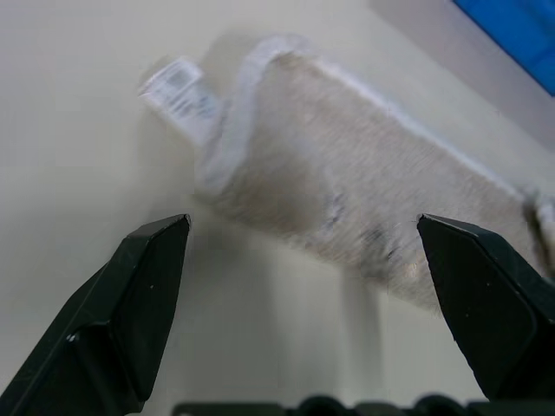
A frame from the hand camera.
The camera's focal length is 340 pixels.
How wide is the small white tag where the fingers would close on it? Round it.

3 centimeters

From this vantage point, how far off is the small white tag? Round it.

13 centimeters

